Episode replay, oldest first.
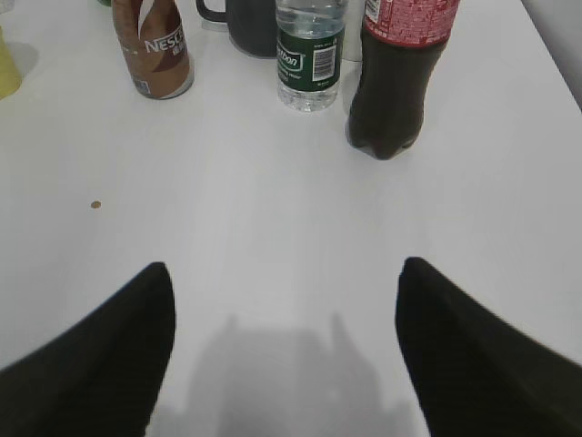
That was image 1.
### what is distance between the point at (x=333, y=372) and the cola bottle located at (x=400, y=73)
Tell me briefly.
Best guess: 19.5cm.

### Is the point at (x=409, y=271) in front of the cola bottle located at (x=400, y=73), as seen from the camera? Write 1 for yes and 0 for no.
1

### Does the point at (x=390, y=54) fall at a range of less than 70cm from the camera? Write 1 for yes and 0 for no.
1

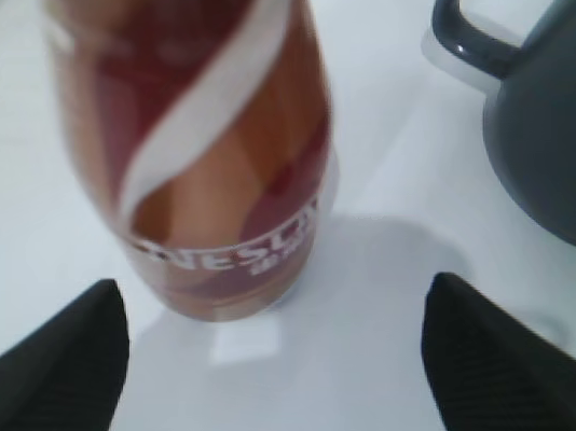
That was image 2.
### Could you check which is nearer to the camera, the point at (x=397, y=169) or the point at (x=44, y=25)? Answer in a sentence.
The closer one is the point at (x=397, y=169).

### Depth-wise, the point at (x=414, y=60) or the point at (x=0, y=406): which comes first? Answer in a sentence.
The point at (x=0, y=406) is closest.

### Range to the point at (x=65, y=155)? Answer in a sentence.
Its depth is about 22.3cm.

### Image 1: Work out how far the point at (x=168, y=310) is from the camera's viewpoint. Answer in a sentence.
The depth is 11.5cm.

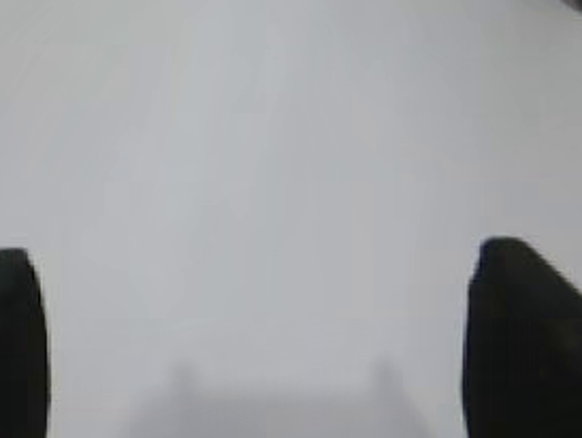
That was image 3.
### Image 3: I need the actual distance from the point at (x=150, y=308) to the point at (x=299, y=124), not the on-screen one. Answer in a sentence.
It comes to 7.7cm.

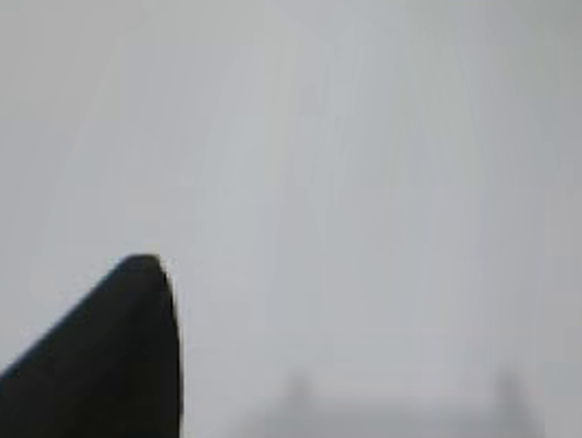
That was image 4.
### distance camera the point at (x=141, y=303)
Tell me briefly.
Looks like 10.9cm.

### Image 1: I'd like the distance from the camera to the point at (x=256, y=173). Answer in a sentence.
I'd estimate 36.0cm.

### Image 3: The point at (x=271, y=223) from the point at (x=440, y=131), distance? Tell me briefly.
Estimated: 6.3cm.

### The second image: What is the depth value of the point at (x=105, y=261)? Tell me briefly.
Roughly 20.4cm.

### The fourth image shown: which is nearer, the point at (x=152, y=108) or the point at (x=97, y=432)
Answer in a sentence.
The point at (x=97, y=432) is nearer.

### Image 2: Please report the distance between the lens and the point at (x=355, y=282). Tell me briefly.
Somewhere near 19.7cm.

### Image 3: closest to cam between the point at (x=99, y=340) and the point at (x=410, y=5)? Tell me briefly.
Going with the point at (x=99, y=340).

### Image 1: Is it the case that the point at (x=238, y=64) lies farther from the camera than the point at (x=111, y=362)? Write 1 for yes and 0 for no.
1

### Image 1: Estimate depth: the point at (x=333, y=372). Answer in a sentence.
The point at (x=333, y=372) sits about 26.3cm away.

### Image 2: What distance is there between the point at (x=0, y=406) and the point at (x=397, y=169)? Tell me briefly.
17.4cm

